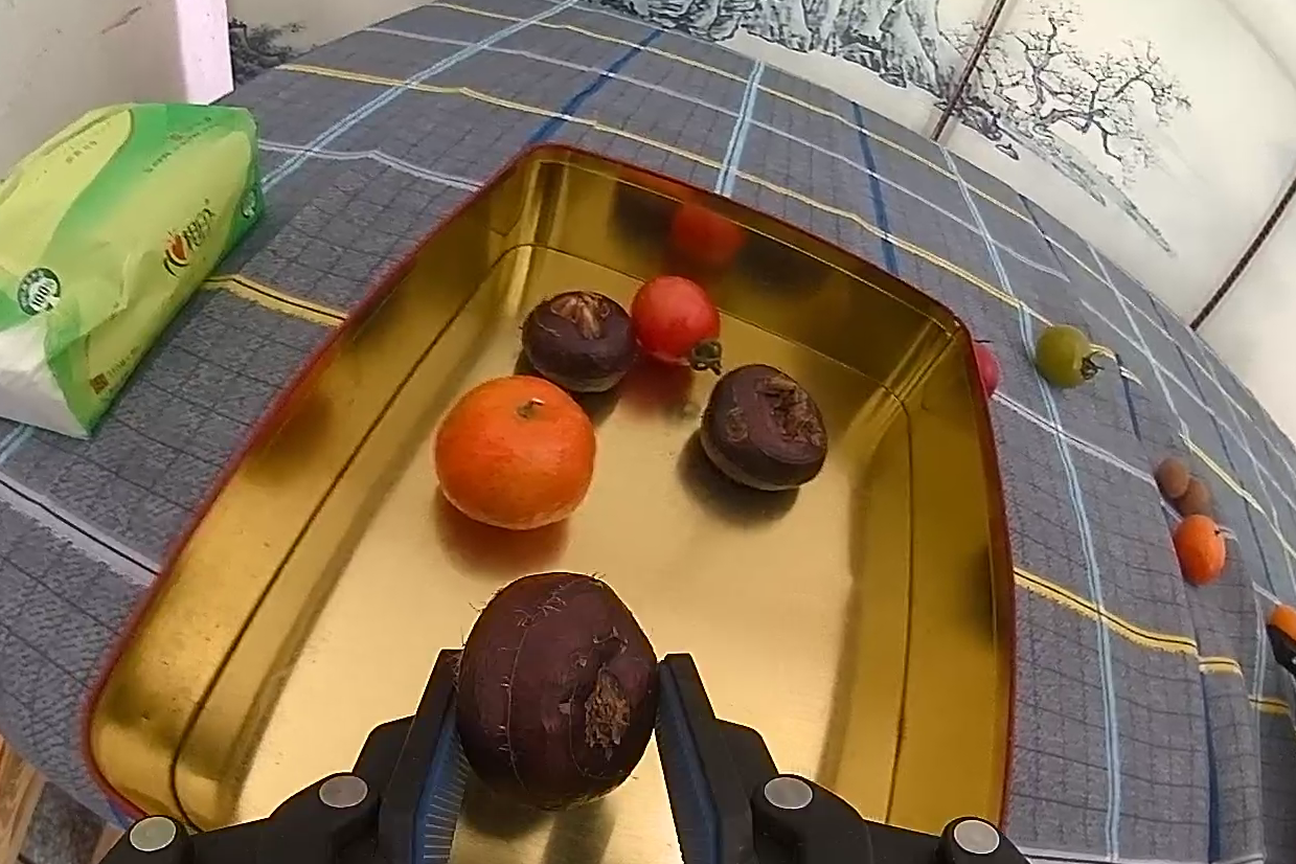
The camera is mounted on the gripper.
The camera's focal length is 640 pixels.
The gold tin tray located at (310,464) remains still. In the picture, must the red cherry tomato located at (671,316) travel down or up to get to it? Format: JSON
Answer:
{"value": "down"}
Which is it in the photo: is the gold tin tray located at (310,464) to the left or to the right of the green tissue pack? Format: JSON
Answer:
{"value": "right"}
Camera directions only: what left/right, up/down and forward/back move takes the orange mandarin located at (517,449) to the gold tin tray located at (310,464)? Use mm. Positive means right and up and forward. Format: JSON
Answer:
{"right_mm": -51, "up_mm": -3, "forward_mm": -1}
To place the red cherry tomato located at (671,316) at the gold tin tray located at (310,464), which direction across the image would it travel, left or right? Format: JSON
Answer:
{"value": "left"}
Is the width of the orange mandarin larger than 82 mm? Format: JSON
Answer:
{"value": false}
